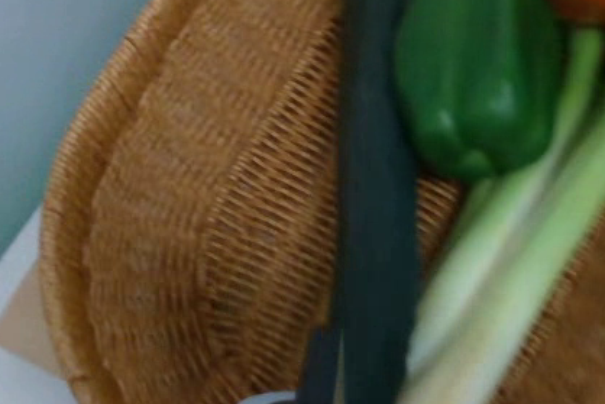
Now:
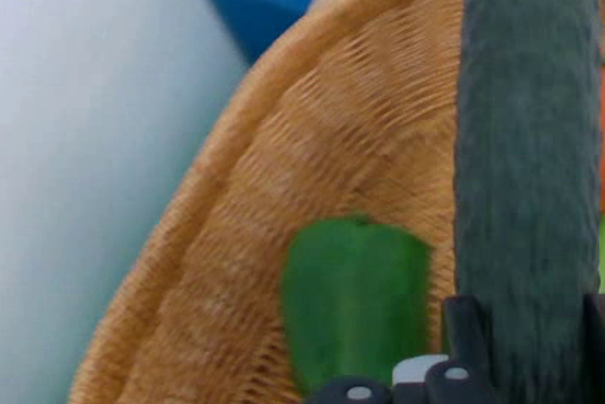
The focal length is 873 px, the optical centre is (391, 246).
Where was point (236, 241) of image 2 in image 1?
[217, 51]
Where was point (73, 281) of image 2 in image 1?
[38, 145]
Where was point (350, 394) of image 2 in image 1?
on the gripper
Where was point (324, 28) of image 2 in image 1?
out of view
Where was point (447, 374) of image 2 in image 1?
on the gripper
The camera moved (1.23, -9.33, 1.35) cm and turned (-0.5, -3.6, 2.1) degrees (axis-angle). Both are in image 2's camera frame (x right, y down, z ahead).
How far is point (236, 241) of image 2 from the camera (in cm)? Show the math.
Match in image 1: (217, 51)
Lens distortion: small
With the camera's turn undone = (217, 51) rotated by (0.5, 3.6, -2.1) degrees = (266, 51)
Shift in y = 51 - 241 = -190 px
Pixels from centre = 51 - 246 = -195 px
Depth = (focal length × move down - pixels from centre × move ahead) / shift = (873 × (-9.33) - (-195) × 1.35) / (-190) = (-8145.09 - (-263.25)) / (-190) = -7881.84 / (-190) = 41.5 cm
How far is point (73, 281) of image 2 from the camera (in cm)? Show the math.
Match in image 1: (38, 145)
Lens distortion: small
With the camera's turn undone = (38, 145) rotated by (0.5, 3.6, -2.1) degrees = (97, 151)
Shift in y = 151 - 281 = -130 px
Pixels from centre = 151 - 246 = -95 px
Depth = (focal length × move down - pixels from centre × move ahead) / shift = (873 × (-9.33) - (-95) × 1.35) / (-130) = (-8145.09 - (-128.25)) / (-130) = -8016.84 / (-130) = 61.7 cm
